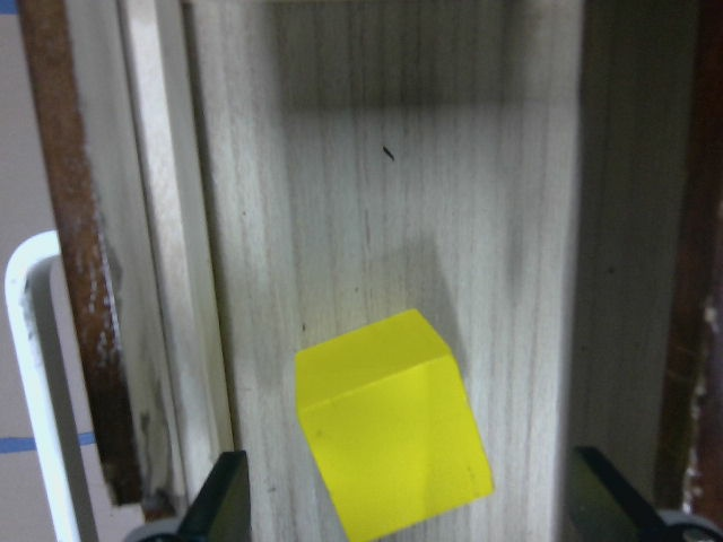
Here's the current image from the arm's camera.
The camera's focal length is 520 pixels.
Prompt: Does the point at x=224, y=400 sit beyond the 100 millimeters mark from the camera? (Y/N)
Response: Y.

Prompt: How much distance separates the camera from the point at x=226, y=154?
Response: 177 millimeters.

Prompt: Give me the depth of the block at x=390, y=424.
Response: 155 millimeters.

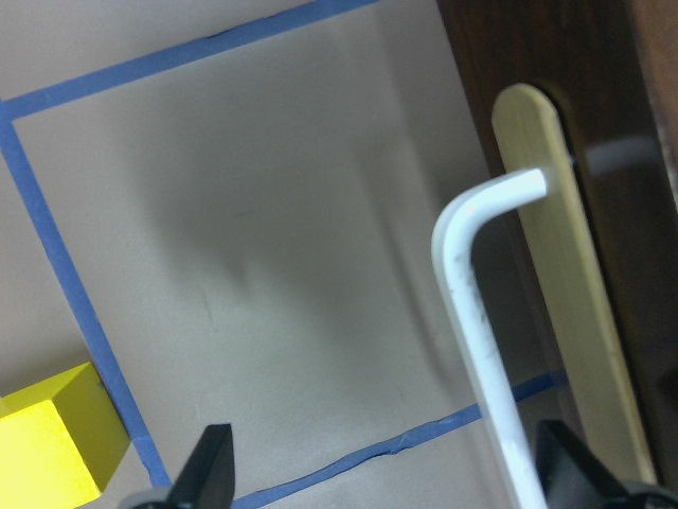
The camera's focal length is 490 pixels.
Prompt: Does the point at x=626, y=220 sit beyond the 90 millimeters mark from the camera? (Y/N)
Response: Y.

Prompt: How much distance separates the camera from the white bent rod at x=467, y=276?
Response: 145 millimeters.

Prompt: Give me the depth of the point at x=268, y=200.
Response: 264 millimeters.

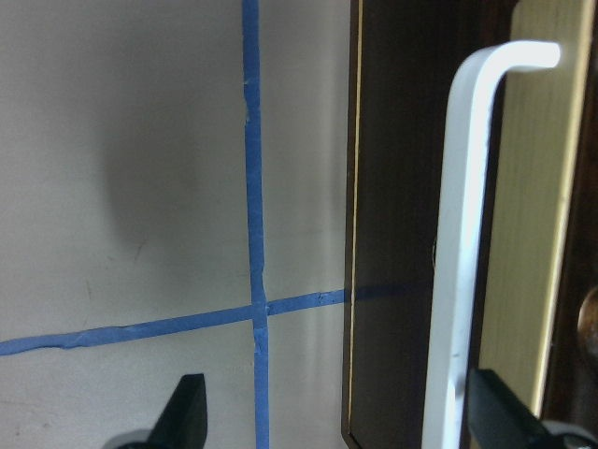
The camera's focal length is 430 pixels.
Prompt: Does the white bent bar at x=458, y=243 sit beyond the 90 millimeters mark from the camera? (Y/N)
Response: Y.

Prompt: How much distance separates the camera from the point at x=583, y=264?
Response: 134 millimeters.

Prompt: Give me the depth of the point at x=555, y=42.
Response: 133 millimeters.

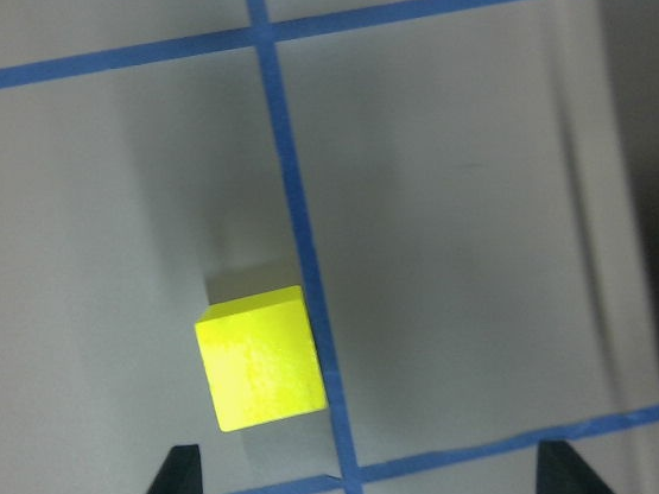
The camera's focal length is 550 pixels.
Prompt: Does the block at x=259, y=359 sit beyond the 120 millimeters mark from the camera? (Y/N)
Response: Y.

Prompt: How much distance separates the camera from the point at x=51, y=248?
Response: 283 millimeters.

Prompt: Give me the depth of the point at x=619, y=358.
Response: 310 millimeters.

